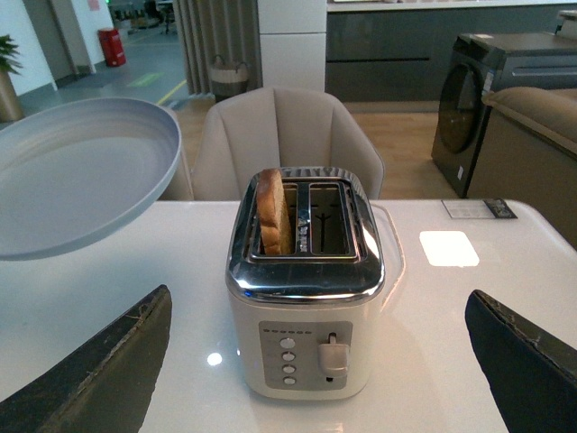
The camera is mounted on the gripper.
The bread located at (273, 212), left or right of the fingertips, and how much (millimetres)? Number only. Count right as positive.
-24
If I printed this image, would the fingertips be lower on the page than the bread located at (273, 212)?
yes
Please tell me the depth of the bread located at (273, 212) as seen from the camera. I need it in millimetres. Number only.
367
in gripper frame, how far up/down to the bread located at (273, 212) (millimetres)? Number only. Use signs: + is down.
107
